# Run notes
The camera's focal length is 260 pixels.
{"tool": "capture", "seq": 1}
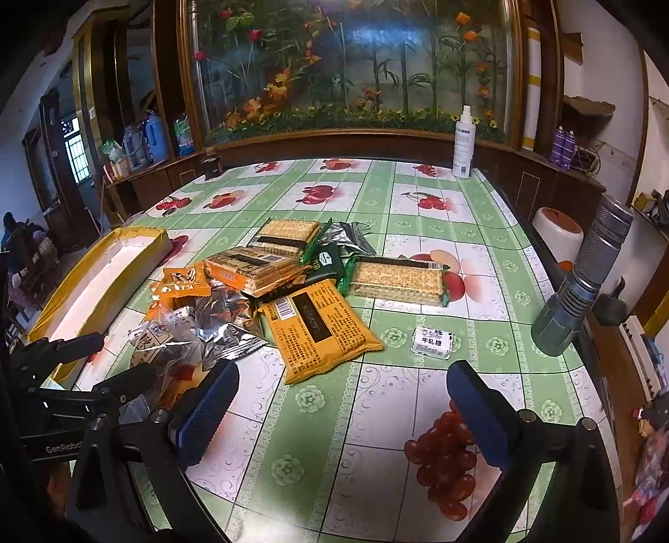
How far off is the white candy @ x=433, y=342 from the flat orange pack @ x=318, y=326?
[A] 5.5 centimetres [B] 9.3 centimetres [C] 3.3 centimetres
B

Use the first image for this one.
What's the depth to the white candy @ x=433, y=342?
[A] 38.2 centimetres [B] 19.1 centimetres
B

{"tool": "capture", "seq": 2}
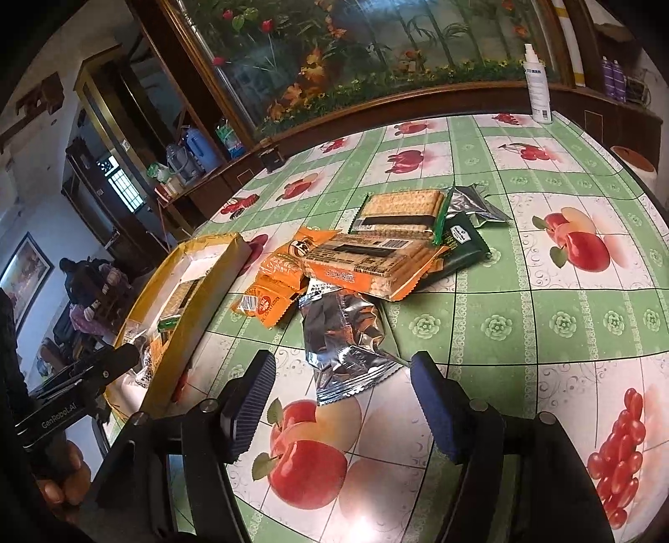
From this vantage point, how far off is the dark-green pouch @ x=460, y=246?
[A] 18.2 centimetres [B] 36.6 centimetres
A

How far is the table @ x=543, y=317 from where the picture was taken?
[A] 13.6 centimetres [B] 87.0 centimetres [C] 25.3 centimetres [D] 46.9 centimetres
A

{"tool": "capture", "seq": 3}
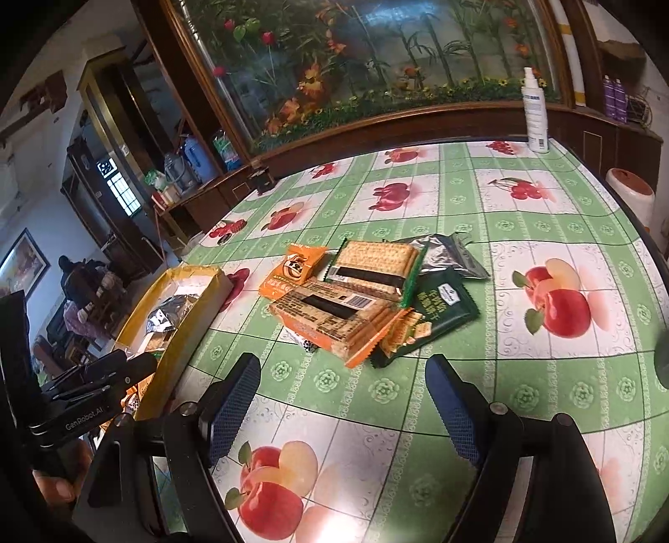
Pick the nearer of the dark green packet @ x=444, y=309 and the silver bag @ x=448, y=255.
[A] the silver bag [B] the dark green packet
B

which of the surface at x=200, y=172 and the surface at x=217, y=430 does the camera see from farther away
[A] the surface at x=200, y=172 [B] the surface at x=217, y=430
A

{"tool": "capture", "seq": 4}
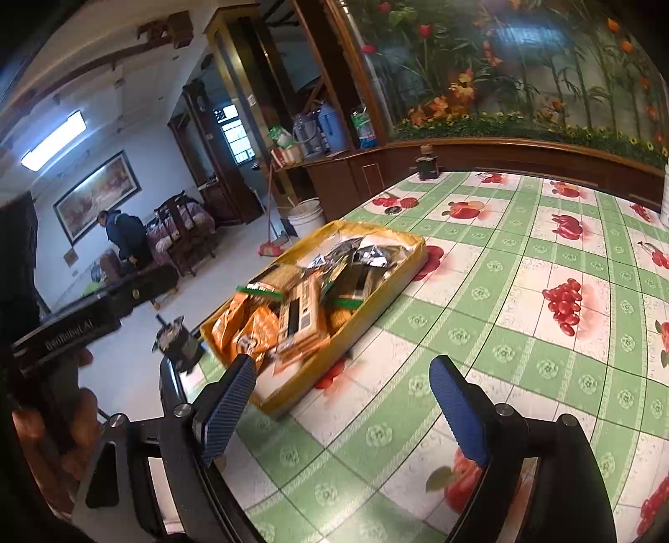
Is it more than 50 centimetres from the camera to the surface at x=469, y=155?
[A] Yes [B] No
A

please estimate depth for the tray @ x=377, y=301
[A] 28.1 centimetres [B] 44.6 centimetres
A

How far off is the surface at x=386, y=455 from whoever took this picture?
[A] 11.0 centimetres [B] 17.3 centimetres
B

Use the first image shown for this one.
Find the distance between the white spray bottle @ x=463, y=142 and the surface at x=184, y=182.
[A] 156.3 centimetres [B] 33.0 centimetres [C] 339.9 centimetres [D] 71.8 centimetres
A

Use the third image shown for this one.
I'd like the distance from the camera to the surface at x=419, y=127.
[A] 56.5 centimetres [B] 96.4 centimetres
B

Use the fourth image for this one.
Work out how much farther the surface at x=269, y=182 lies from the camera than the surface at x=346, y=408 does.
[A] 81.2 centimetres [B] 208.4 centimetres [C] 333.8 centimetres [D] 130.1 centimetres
B

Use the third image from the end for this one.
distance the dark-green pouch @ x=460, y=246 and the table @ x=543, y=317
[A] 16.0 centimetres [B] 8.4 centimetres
B

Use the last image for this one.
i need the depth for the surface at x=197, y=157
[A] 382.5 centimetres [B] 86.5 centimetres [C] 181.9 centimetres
A

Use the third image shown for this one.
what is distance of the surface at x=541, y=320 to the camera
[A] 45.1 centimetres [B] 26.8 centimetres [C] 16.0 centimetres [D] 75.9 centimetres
C

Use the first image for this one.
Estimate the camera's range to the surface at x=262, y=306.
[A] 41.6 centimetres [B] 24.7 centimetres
B

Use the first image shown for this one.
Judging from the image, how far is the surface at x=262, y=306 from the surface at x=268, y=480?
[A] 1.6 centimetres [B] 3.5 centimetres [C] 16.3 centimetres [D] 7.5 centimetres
C

